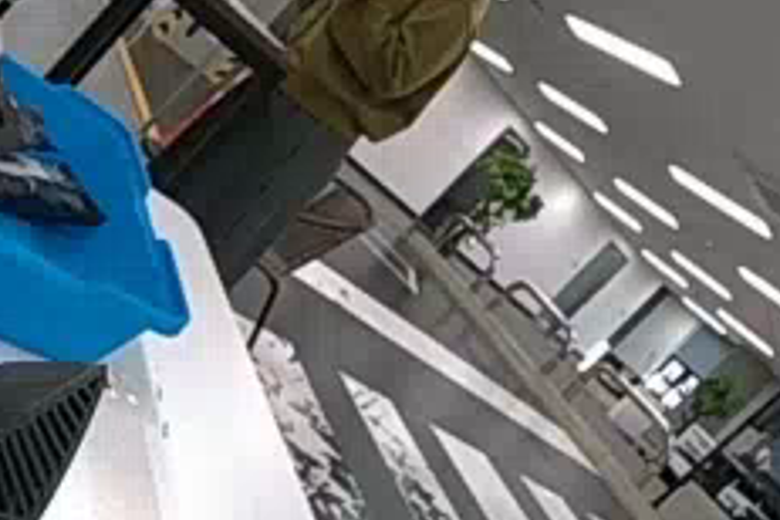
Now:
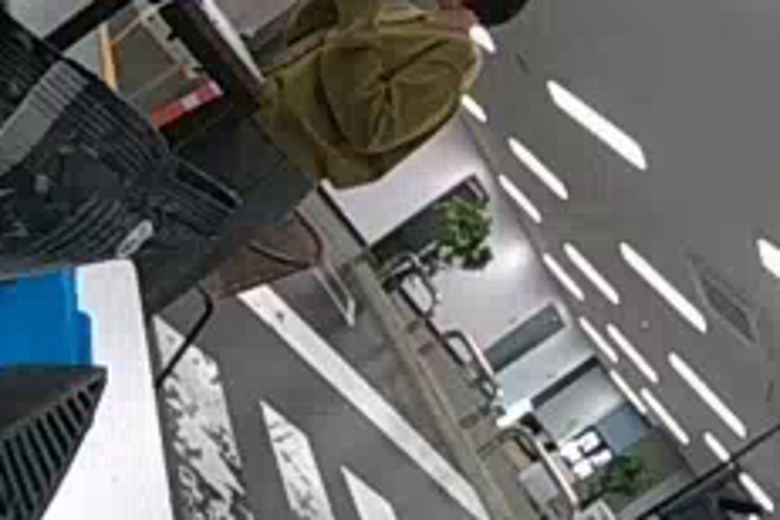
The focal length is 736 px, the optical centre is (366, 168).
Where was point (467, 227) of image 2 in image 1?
[512, 179]
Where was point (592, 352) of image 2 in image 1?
[661, 282]
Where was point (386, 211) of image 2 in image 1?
[430, 179]
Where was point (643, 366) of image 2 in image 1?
[714, 286]
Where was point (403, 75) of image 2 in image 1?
[413, 16]
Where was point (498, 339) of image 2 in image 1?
[563, 285]
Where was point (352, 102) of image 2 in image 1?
[368, 49]
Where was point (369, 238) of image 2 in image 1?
[418, 209]
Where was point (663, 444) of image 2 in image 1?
[748, 360]
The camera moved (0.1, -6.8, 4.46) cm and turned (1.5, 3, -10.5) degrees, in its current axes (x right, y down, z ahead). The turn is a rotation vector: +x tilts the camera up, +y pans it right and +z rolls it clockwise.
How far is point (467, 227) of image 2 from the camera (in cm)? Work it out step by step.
In image 1: (512, 179)
Lens distortion: small
Without the rotation = (512, 179) rotated by (-1.5, -3, 10.5) degrees = (467, 221)
Shift in y = 221 − 227 = -6 px, too small to triangulate
Depth ≈ 755.7 cm
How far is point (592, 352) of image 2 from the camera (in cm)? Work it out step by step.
In image 1: (661, 282)
Lens distortion: small
Without the rotation = (661, 282) rotated by (-1.5, -3, 10.5) degrees = (592, 347)
Shift in y = 347 − 352 = -5 px, too small to triangulate
Depth ≈ 851.4 cm
